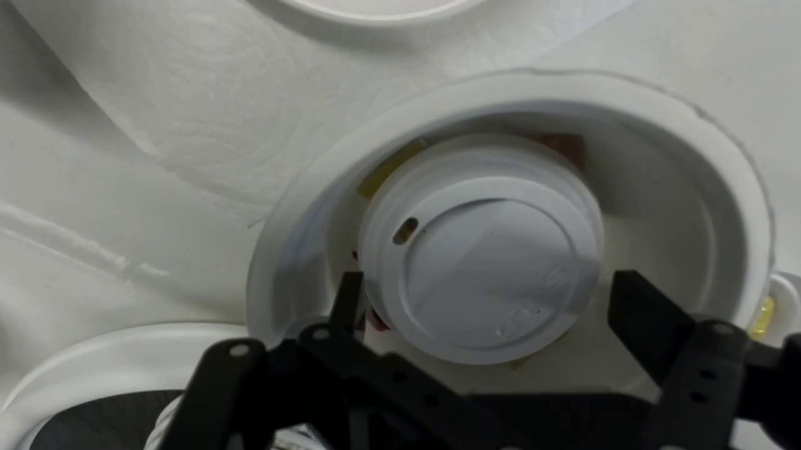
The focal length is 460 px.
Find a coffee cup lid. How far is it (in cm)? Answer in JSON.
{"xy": [481, 263], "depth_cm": 15.7}
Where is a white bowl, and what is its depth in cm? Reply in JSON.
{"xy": [550, 85], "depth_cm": 10.3}
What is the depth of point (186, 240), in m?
0.183
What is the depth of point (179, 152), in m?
0.149
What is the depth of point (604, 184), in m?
0.160
